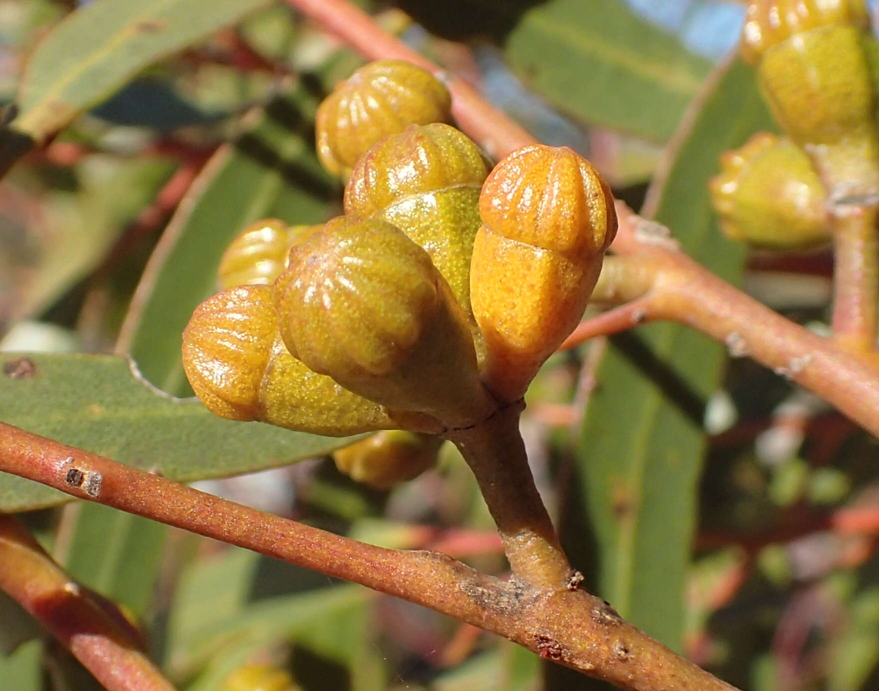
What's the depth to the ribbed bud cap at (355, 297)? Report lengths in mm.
about 67 millimetres

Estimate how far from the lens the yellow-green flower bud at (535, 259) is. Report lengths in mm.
about 72 millimetres

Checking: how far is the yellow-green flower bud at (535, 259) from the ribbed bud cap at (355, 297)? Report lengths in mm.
about 10 millimetres

